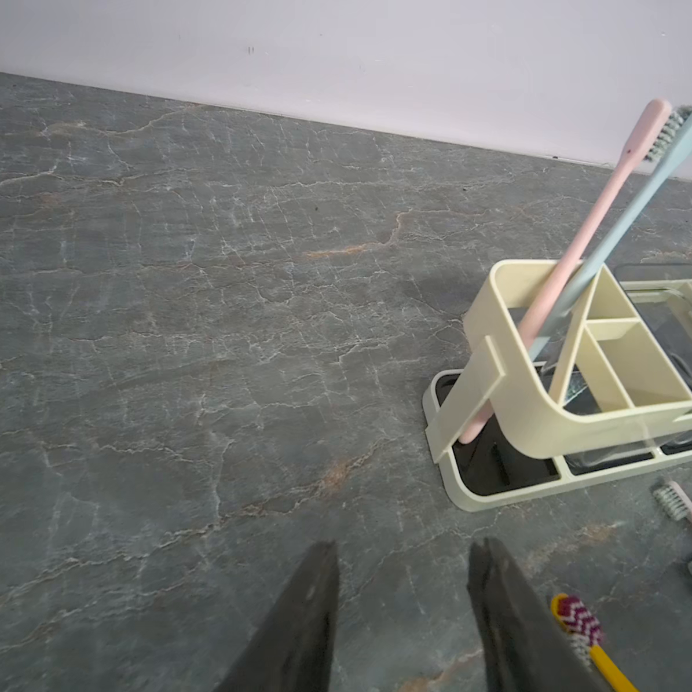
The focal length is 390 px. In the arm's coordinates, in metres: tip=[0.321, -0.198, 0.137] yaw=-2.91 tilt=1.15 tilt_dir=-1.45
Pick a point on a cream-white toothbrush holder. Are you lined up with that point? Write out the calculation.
Cream-white toothbrush holder: at (523, 386)
Going straight down, the gripper lands at: (336, 617)
Error right in the image ≈ 0.054 m
Error up in the image ≈ 0.064 m
Image right, in the arm's axes = (cos(yaw), sin(yaw)) = (cos(-2.91), sin(-2.91)) = (-0.973, -0.230)
Image up, in the arm's axes = (-sin(yaw), cos(yaw)) = (0.230, -0.973)
Move = error right · image right + error up · image up = 0.054 · (-0.973, -0.230) + 0.064 · (0.230, -0.973) = (-0.038, -0.075) m
Target = tip + move = (0.321, -0.198) + (-0.038, -0.075) = (0.283, -0.273) m
Length of the move = √((-0.038)² + (-0.075)²) = 0.084 m
Lined up (within 0.02 m)? 0.084 ≥ 0.02, so no
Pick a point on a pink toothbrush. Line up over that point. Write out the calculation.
Pink toothbrush: at (595, 221)
Going straight down, the gripper lands at: (336, 617)
Error right in the image ≈ 0.088 m
Error up in the image ≈ 0.133 m
Image right, in the arm's axes = (cos(yaw), sin(yaw)) = (cos(-2.91), sin(-2.91)) = (-0.973, -0.230)
Image up, in the arm's axes = (-sin(yaw), cos(yaw)) = (0.230, -0.973)
Move = error right · image right + error up · image up = 0.088 · (-0.973, -0.230) + 0.133 · (0.230, -0.973) = (-0.055, -0.150) m
Target = tip + move = (0.321, -0.198) + (-0.055, -0.150) = (0.266, -0.348) m
Length of the move = √((-0.055)² + (-0.150)²) = 0.160 m
Already lined up (within 0.02 m)? 0.160 ≥ 0.02, so no
